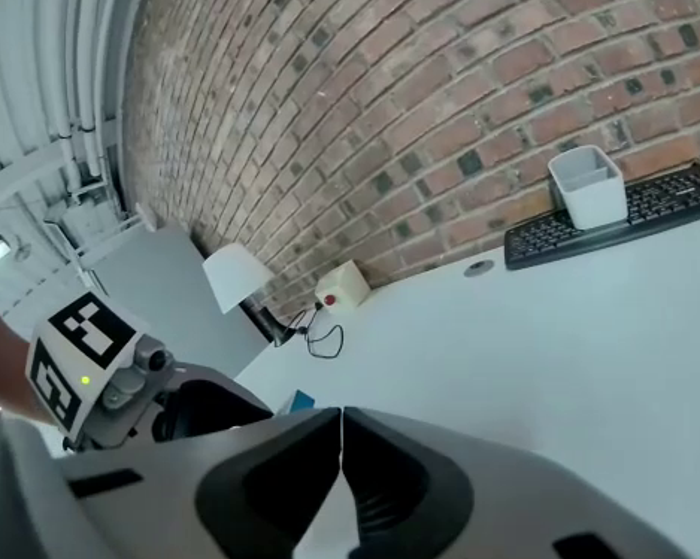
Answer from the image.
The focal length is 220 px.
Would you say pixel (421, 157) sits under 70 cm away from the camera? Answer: Yep
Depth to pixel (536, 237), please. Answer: ~31.0 cm
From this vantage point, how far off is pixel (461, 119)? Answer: ~34.7 cm
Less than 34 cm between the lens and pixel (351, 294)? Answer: Nope
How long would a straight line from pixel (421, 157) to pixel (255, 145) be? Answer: ~49.0 cm
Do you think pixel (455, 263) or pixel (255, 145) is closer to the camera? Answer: Pixel (455, 263)
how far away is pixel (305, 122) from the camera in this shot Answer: ~50.2 cm
